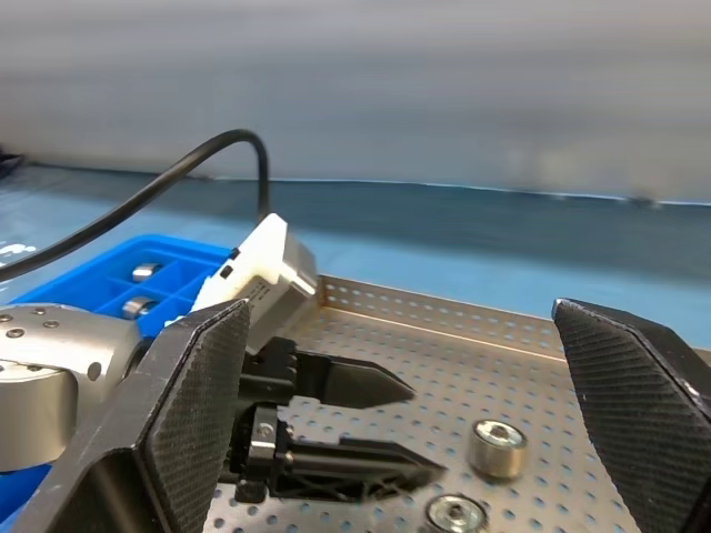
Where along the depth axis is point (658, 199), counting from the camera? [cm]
61 centimeters from the camera.
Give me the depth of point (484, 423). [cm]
Around 29 centimeters.
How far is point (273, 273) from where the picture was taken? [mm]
It's 178 millimeters away.
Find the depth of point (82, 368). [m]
Roughly 0.16 meters.
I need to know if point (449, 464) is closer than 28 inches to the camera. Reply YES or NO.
YES
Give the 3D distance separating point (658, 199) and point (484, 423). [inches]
About 20 inches apart.
